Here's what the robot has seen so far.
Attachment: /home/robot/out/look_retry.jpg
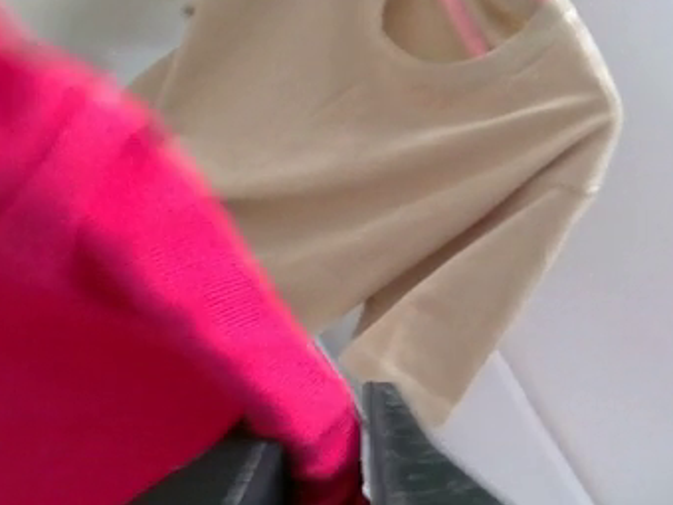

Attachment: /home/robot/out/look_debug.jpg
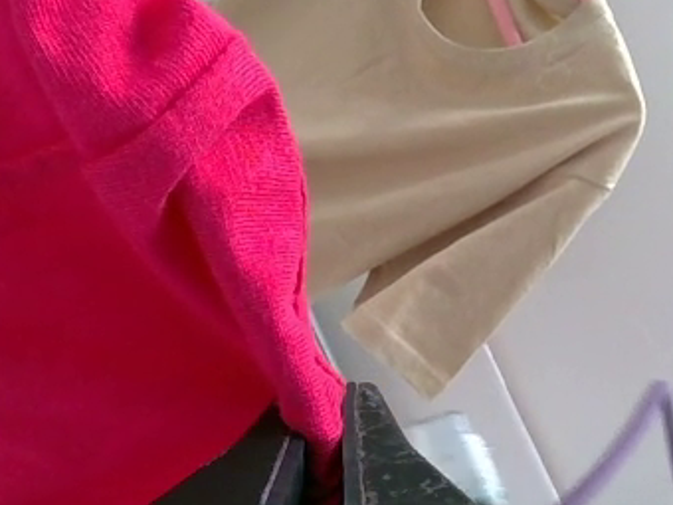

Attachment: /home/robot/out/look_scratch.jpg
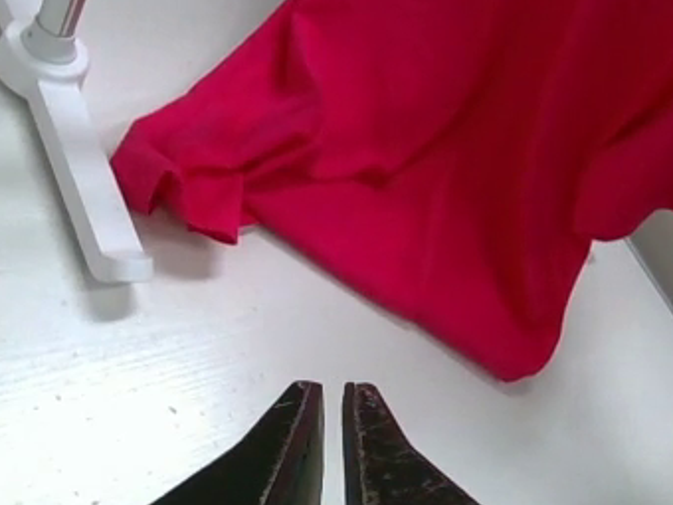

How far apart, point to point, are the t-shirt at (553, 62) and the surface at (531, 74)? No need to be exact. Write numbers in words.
two centimetres
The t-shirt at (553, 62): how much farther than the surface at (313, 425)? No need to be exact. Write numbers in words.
forty-six centimetres
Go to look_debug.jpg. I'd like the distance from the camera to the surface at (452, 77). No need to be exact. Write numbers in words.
fifty-nine centimetres
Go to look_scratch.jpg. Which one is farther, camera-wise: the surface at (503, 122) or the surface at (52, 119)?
the surface at (503, 122)
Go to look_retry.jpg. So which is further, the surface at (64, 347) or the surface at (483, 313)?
the surface at (483, 313)
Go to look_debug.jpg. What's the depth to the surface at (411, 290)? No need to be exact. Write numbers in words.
fifty-five centimetres
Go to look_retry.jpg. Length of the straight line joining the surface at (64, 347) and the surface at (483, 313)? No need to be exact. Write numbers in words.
thirty-nine centimetres
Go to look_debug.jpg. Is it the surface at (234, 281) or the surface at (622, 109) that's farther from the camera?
the surface at (622, 109)
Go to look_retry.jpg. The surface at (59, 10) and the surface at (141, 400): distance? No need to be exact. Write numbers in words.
sixty-nine centimetres
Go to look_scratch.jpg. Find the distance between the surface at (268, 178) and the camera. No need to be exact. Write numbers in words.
fifty-eight centimetres
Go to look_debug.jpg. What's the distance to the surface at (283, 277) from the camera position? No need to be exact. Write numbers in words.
twelve centimetres
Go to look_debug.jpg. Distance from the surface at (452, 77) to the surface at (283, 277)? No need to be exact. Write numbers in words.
fifty centimetres
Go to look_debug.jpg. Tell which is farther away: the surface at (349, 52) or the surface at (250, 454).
the surface at (349, 52)
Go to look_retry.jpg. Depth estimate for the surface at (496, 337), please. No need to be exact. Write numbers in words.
fifty-two centimetres
